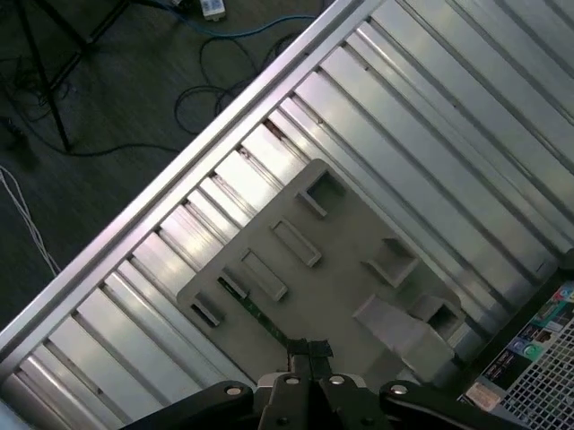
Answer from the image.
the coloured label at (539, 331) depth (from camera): 0.337 m
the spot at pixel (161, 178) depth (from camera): 0.365 m
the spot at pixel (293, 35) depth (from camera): 1.235 m
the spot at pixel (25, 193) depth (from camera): 1.177 m
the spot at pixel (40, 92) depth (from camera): 1.194 m
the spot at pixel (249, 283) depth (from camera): 0.356 m
